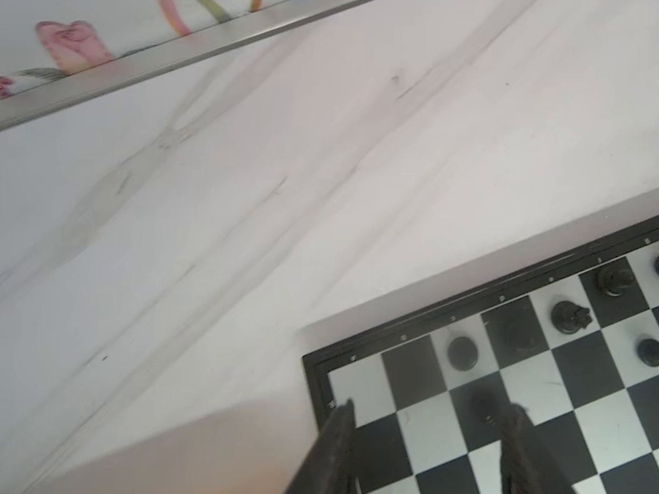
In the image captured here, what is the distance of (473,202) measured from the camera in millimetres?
306

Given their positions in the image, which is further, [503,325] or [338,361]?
[338,361]

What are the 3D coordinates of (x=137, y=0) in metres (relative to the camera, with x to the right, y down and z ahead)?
(-0.159, -0.200, 0.387)

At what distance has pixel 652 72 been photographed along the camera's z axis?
27.6 centimetres

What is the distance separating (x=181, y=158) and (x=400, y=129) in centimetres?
18.4

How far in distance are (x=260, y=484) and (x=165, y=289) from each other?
0.15 metres

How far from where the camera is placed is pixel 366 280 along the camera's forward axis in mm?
322

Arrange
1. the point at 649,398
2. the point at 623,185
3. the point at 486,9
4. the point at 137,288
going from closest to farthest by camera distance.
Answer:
the point at 649,398 < the point at 623,185 < the point at 486,9 < the point at 137,288

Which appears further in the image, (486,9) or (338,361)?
(486,9)

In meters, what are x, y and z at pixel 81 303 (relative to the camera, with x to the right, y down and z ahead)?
(-0.182, 0.037, 0.385)

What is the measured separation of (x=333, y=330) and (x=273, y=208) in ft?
0.34

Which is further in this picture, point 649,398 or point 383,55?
point 383,55

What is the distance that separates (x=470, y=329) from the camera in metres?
0.28

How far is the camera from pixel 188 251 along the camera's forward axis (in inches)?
14.46

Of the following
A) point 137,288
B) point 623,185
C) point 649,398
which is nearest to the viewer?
point 649,398

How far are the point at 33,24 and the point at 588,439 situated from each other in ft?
1.68

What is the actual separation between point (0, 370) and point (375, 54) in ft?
1.20

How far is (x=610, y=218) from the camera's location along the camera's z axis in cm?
27.4

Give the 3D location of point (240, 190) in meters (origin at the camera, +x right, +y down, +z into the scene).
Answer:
(-0.067, -0.045, 0.363)

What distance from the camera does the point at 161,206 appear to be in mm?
380

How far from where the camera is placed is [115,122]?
0.41 m

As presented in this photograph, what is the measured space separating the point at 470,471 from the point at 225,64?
13.90 inches

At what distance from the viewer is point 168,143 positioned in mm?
388
